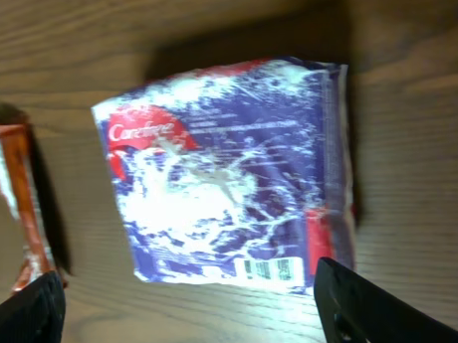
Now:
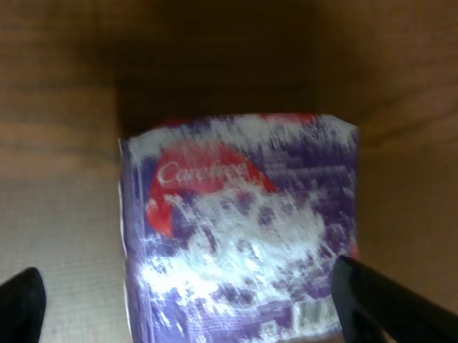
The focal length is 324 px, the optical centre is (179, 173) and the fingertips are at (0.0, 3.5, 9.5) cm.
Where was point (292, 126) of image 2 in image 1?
[225, 81]
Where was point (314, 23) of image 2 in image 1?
out of view
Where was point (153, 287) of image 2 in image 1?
[124, 217]
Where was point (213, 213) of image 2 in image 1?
[145, 167]
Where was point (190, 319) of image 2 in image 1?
[150, 246]
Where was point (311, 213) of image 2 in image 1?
[238, 173]
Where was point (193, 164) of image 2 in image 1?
[132, 125]
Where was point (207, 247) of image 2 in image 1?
[141, 194]
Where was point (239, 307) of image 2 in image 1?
[177, 248]
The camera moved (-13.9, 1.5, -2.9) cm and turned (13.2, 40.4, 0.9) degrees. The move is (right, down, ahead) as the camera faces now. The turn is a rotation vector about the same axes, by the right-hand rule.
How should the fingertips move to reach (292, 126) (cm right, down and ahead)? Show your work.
Match in image 1: (225, 81)
Lens distortion: small
Corrected for the turn = (225, 81) rotated by (-13.2, -40.4, -0.9) degrees = (-25, 154)
Parallax in x = -25 - 292 = -317 px
Pixels from centre = -25 - 179 = -204 px
Depth = (focal length * move right - pixels from centre * move ahead) / parallax = (324 * (-13.9) - (-204) * (-2.9)) / (-317) = (-4503.6 - 591.6) / (-317) = -5095.2 / (-317) = 16.1 cm
Right of the camera = (x - centre x) * depth / focal length = (292 - 179) * 16.1 / 324 = 5.6 cm
Down from the camera = (y - centre y) * depth / focal length = (126 - 173) * 16.1 / 324 = -2.3 cm
From the fingertips = (right, down, depth) - fingertips = (5.6, -2.3, 16.1) - (0.0, 3.5, 9.5) = (5.6, -5.8, 6.6) cm
Between the fingers? no
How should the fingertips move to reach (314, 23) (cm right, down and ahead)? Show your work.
Match in image 1: out of view, so can't triangulate
Depth: about 21.6 cm
Right of the camera = (x - centre x) * depth / focal length = (314 - 179) * 21.6 / 324 = 9.0 cm
Down from the camera = (y - centre y) * depth / focal length = (23 - 173) * 21.6 / 324 = -10.0 cm
From the fingertips = (right, down, depth) - fingertips = (9.0, -10.0, 21.6) - (0.0, 3.5, 9.5) = (9.0, -13.5, 12.1) cm
Between the fingers? no
